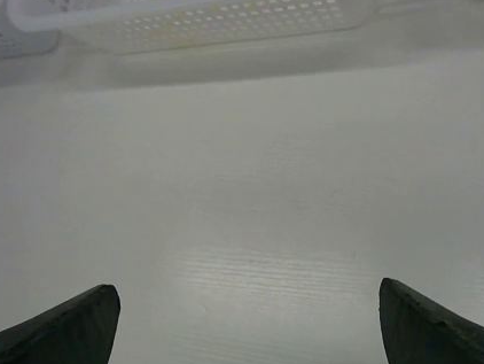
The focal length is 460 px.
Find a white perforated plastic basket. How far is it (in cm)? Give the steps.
Location: (68, 2)
Opposite edges: (8, 4), (373, 4)
Apparent span = 373 - 8 = 365 px
Physical span ≈ 32.0 cm
Distance from the camera = focal length · physical span / apparent span = 460 · 32.0 / 365 = 40.3 cm
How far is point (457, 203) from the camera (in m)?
0.337
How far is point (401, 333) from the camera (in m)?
0.128
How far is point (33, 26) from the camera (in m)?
0.387
